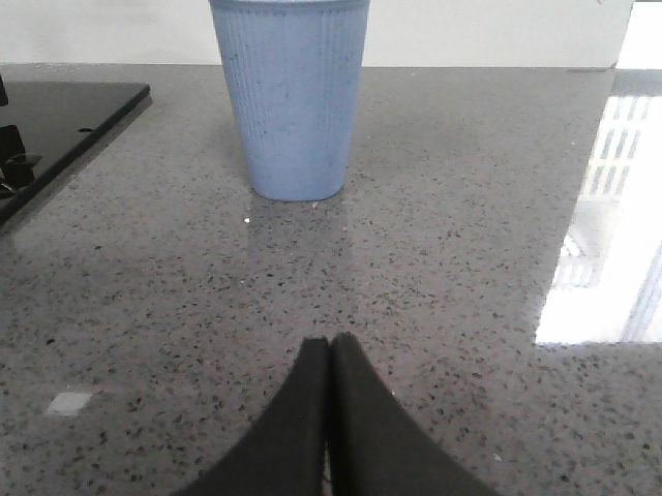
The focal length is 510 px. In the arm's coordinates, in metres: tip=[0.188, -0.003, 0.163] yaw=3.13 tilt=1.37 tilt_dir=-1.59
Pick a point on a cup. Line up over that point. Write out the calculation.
Cup: at (289, 98)
Where the gripper would land: below the image
Gap right in the image ≈ -0.023 m
Gap up in the image ≈ 0.163 m
Image right, in the arm's axes = (cos(yaw), sin(yaw)) = (cos(3.13), sin(3.13)) = (-1.000, 0.012)
Image up, in the arm's axes = (-sin(yaw), cos(yaw)) = (-0.012, -1.000)
Move = gap right × image right + gap up × image up = -0.023 × (-1.000, 0.012) + 0.163 × (-0.012, -1.000) = (0.021, -0.163) m
Goal = tip + move = (0.188, -0.003) + (0.021, -0.163) = (0.209, -0.166) m
Distance to move = √(0.021² + (-0.163)²) = 0.164 m
Already lined up (within 0.02 m)? 0.164 ≥ 0.02, so no
